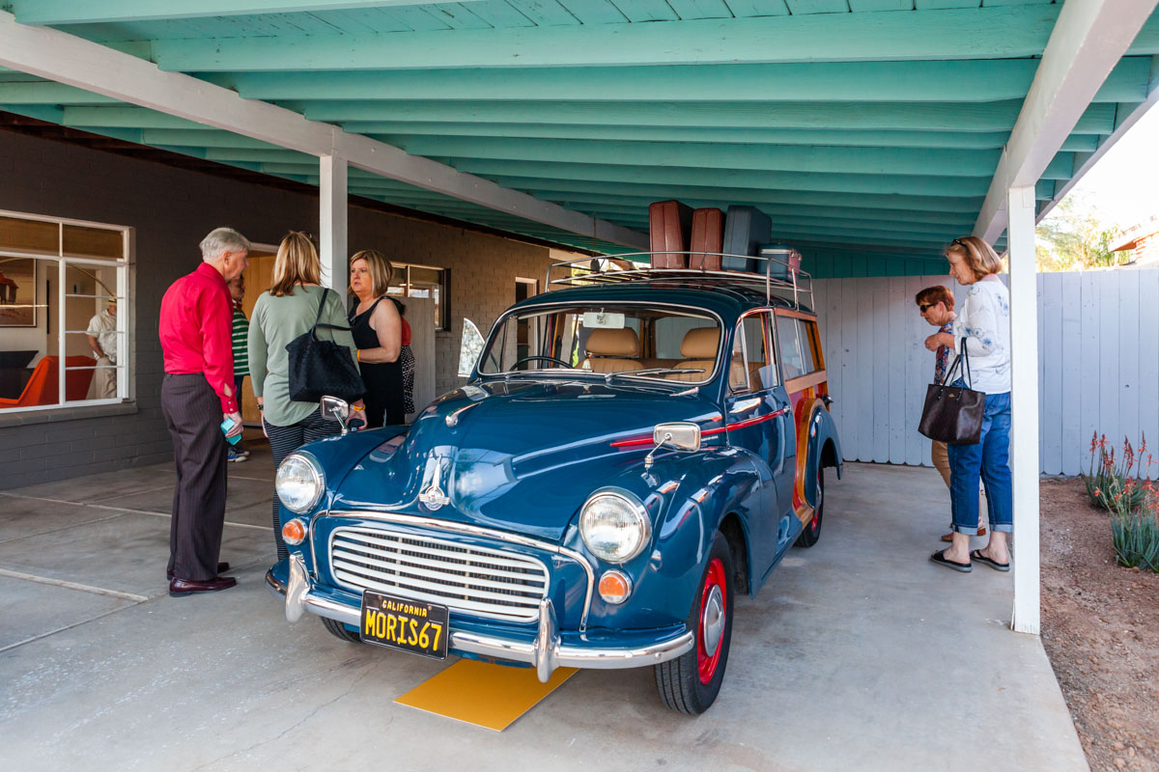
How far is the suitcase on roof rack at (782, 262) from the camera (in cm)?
568.8
